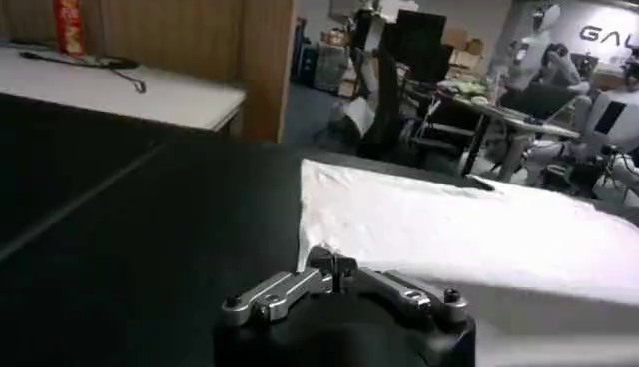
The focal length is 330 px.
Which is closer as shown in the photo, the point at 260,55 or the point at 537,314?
the point at 537,314

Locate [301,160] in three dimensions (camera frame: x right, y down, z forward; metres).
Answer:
(-0.029, -0.042, 0.589)

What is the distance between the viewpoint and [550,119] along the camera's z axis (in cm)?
172.3

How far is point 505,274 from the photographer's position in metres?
0.370

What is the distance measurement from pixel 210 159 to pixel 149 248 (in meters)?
0.235

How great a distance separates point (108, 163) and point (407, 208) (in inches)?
16.94

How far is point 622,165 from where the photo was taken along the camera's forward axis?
1.419 meters

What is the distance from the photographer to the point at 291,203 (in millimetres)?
443

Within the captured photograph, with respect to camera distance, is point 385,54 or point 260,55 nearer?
point 260,55

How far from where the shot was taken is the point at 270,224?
39.0 centimetres

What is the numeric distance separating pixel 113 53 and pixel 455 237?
1400 millimetres

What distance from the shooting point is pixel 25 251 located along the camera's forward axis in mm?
286

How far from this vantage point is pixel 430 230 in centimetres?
43.7

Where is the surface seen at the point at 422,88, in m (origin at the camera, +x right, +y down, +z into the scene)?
(0.780, -0.707, 2.427)

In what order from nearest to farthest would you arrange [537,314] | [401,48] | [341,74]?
[537,314] < [401,48] < [341,74]

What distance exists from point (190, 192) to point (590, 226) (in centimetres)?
61.9

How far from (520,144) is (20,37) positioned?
2.246m

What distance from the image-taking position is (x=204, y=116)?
0.765 meters

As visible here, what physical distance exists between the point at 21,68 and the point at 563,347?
4.032 feet

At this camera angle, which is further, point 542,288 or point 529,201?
point 529,201

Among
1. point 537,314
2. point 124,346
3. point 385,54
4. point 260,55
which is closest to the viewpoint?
point 124,346

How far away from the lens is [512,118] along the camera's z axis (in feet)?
5.367

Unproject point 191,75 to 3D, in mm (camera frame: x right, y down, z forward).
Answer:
(-458, -395, 1193)
